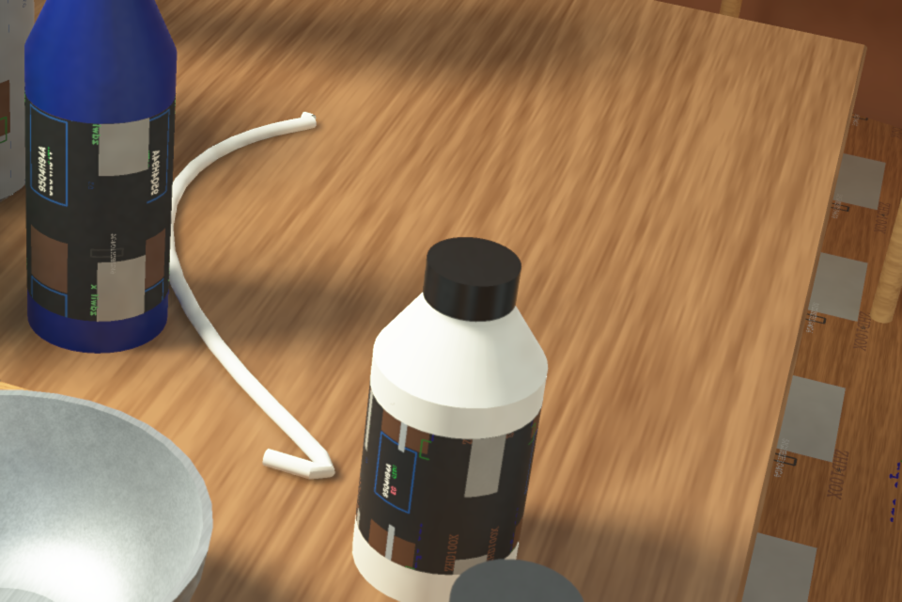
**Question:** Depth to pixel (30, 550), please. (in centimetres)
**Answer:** 60.1 cm

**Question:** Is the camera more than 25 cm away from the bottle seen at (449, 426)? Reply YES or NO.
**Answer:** YES

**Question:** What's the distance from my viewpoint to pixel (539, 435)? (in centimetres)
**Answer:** 70.4 cm

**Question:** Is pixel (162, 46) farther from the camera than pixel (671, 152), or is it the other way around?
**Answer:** pixel (671, 152)

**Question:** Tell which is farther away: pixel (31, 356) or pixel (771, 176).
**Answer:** pixel (771, 176)

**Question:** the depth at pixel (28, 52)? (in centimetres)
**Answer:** 66.7 cm

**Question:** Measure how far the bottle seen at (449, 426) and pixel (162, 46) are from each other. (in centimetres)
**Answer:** 19.5 cm

